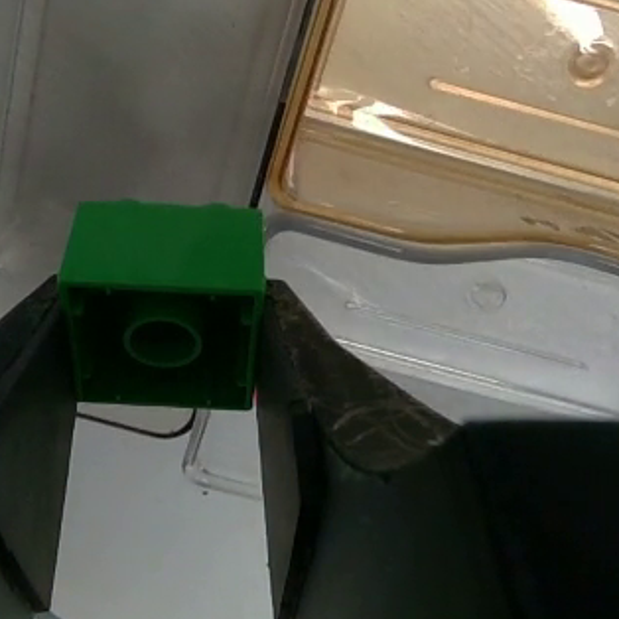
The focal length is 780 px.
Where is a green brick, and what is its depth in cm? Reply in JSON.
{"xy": [160, 280], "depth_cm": 12.7}
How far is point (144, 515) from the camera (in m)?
0.283
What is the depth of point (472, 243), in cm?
16.8
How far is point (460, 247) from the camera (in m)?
0.166
